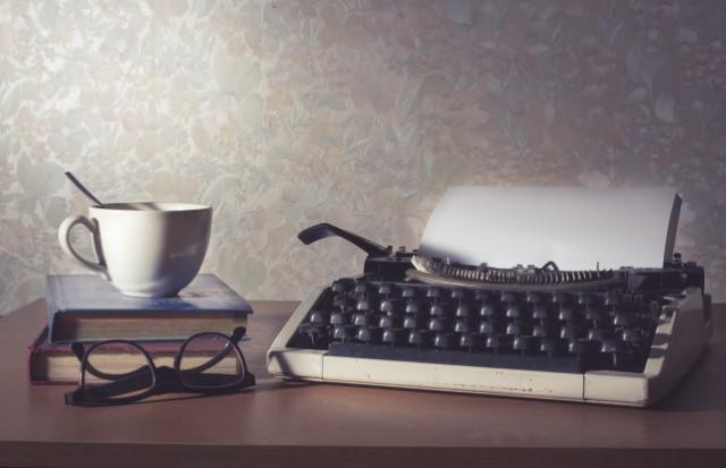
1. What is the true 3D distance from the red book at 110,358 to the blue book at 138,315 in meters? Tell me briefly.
I get 0.05 m.
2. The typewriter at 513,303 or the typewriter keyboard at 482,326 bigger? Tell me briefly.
the typewriter
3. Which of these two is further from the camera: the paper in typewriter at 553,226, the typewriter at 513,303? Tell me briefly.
Farther: the paper in typewriter
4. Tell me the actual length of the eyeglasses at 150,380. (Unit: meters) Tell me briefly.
It's about 0.13 m long.
